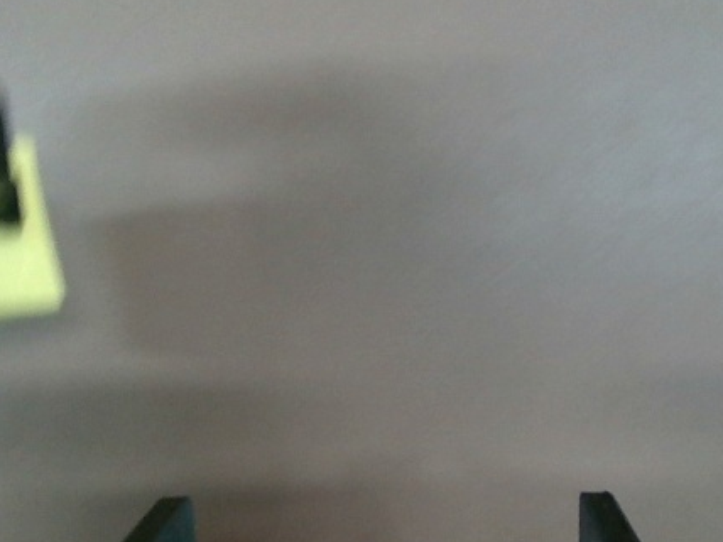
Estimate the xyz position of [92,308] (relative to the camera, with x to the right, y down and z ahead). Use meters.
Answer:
(-0.126, 0.017, 0.321)

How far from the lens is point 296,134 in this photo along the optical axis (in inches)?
12.34

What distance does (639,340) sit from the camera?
0.993 ft

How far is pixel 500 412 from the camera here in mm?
306

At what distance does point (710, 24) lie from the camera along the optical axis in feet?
0.98

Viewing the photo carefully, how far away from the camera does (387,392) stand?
12.21 inches

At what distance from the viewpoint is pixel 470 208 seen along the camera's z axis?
307 millimetres

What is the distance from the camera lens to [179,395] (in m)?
0.32

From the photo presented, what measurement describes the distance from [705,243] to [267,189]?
0.21m

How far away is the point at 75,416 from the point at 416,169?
0.20 metres

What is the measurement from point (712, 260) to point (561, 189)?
82 mm

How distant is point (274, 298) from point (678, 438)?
0.675 ft

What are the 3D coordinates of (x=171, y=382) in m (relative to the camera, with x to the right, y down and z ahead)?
(-0.088, 0.052, 0.318)

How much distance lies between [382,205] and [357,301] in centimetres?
4.7

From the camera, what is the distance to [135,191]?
1.048 ft

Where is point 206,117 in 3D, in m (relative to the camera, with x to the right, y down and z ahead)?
(-0.072, -0.073, 0.317)

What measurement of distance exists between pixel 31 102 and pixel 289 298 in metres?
0.15

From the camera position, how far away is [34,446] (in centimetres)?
32.4
